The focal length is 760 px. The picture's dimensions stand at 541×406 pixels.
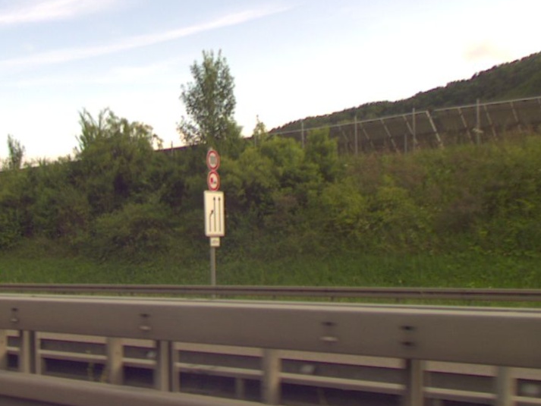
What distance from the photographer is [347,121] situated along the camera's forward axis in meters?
35.0

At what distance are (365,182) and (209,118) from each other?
9.40 metres

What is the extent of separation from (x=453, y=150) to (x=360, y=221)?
627 cm

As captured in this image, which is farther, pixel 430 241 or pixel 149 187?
pixel 149 187

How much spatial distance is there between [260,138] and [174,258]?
6.81 m

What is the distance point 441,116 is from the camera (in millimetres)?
34981

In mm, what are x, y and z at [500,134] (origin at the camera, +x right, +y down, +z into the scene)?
(9528, -2738, 35104)

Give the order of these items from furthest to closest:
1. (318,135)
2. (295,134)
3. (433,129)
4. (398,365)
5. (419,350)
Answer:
(295,134) → (433,129) → (318,135) → (398,365) → (419,350)

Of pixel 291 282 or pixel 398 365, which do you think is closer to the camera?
pixel 398 365

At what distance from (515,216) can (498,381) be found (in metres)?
23.8

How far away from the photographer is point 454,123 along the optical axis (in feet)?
116

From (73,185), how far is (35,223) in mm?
3193

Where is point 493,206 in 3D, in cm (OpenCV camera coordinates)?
(728, 18, 2743)

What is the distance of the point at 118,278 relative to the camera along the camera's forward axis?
3302 cm

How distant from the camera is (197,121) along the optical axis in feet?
126

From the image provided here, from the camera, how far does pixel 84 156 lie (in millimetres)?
39107

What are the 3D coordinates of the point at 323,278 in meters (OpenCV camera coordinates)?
(1.82, 2.63, 27.99)

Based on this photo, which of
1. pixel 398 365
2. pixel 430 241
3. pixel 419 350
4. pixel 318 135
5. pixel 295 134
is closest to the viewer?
pixel 419 350

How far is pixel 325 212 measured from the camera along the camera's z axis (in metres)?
31.7

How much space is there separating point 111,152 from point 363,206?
16266 millimetres

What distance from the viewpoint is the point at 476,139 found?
34.8 m

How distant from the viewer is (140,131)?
4144 centimetres
